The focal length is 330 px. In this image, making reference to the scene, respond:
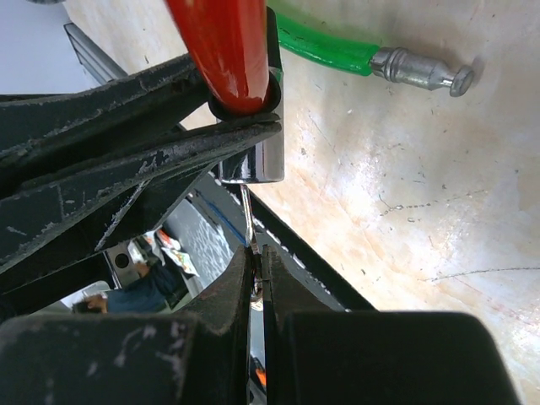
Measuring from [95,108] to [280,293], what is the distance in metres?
0.06

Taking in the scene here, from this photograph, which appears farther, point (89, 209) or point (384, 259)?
point (384, 259)

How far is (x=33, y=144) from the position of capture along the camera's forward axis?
7.3 centimetres

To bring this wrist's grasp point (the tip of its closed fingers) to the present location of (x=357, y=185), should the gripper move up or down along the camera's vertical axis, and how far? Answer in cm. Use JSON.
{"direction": "up", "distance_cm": 3.1}

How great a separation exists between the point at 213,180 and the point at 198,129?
11.10 inches

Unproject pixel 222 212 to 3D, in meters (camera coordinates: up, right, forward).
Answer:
(-0.008, -0.055, 0.386)

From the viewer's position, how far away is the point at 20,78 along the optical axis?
1.994 feet

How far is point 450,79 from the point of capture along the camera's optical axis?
10.0 centimetres

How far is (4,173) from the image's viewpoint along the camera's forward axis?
75mm

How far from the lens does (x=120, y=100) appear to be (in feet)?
0.25

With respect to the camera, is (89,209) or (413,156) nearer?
(89,209)

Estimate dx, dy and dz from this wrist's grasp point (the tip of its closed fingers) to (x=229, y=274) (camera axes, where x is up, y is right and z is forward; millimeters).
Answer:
(-2, -9, -44)

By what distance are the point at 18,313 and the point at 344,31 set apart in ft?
0.50

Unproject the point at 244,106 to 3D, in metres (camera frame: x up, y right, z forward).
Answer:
(0.023, -0.006, 0.075)

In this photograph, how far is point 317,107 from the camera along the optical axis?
16.7 cm

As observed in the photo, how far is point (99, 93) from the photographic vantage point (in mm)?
74

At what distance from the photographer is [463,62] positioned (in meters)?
0.10

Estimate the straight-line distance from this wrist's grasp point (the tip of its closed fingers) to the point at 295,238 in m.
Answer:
0.13

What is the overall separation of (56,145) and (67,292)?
0.233ft

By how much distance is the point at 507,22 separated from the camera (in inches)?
3.48

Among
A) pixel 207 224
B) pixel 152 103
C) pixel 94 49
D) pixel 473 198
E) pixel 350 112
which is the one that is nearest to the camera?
pixel 152 103

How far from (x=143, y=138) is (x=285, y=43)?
0.09 meters

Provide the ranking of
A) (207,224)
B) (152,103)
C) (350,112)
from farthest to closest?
(207,224), (350,112), (152,103)

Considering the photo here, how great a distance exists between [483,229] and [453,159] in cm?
3.0

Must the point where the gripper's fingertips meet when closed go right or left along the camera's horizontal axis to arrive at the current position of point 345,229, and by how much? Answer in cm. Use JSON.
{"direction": "right", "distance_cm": 5.0}

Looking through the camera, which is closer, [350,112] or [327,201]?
[350,112]

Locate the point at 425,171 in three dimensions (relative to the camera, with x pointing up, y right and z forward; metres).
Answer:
(0.014, 0.064, 0.135)
